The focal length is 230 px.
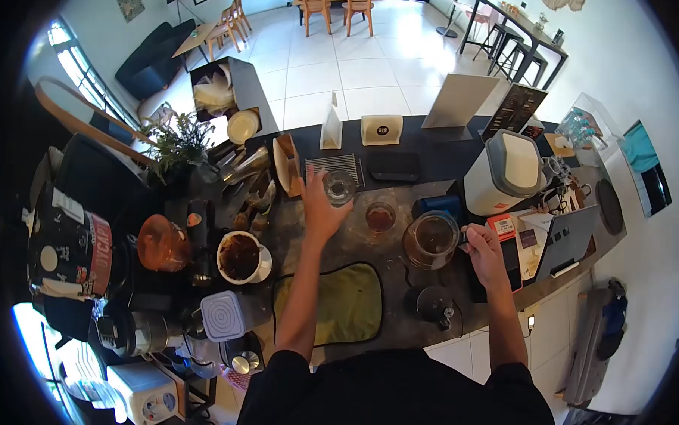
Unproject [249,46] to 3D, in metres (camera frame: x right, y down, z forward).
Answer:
(-1.635, -2.902, 3.043)

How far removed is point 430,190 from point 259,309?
25.21 inches

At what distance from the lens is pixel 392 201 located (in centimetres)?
69.0

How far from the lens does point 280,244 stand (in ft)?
2.25

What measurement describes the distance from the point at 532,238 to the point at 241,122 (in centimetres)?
89.0

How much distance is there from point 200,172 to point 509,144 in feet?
3.11

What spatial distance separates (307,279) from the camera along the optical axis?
1.425 feet

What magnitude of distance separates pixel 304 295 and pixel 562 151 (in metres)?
1.20

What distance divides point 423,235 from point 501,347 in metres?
0.31

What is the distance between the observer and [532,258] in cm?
48.5

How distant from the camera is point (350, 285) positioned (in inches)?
24.17

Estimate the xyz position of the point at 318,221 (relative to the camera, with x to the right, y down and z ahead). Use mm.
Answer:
(-42, 17, 464)

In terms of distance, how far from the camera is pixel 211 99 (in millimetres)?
369

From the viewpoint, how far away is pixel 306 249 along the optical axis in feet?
1.52

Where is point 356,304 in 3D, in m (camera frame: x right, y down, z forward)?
(0.045, 0.252, 0.596)

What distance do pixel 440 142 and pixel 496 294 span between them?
626mm

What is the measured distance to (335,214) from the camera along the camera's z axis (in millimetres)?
486

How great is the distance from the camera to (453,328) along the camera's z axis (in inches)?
21.46
